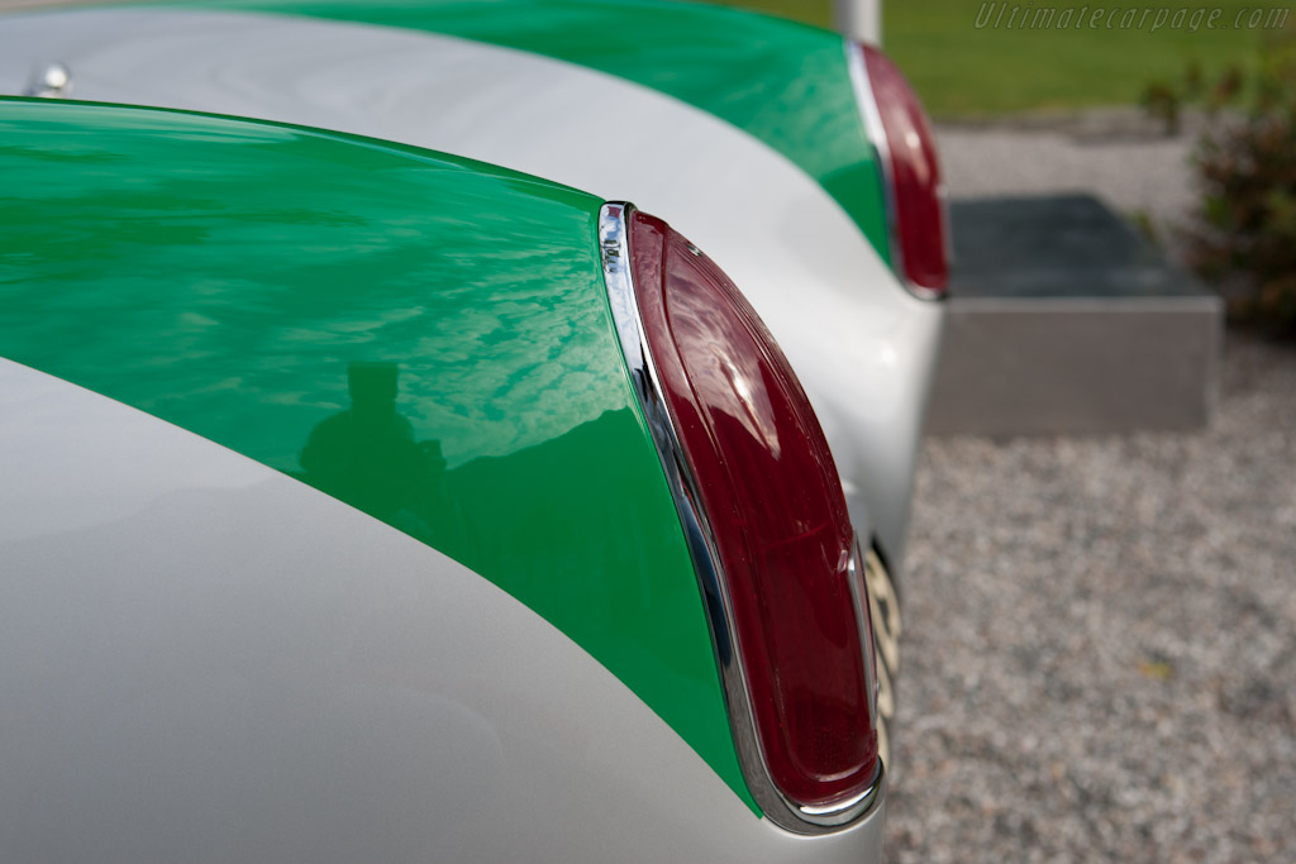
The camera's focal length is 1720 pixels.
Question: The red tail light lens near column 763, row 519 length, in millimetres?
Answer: Estimated 250 millimetres.

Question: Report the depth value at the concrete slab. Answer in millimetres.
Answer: It's roughly 1960 millimetres from the lens.

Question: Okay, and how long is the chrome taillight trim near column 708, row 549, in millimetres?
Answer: Around 263 millimetres long.

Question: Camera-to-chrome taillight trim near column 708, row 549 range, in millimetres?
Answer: Somewhere near 687 millimetres.

